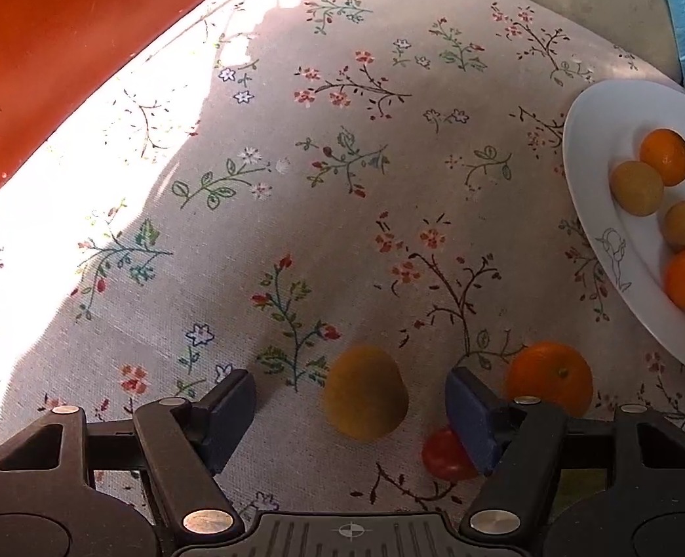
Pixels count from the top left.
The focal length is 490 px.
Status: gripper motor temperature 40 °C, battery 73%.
Distance from camera to the cherry tomato near [444, 454]: does it exceed 340 mm?
Nope.
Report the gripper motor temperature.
40 °C
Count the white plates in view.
There is one white plate.
Going by depth from the camera, is the surface at [182, 304] the nearer one relative to the spot near [366, 392]?
Nope.
Judging from the image, how far is the spot near [366, 392] from the cherry tomato near [444, 454]?
34 mm.
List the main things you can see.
Patterned cloth, plate, orange and yellowish round fruits, small red fruit, gripper.
Along the viewing direction, how far away is the surface at [516, 102]?
252 mm.
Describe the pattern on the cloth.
It has sprigs of small flowers and leaves in red, green and blue on a pale background.
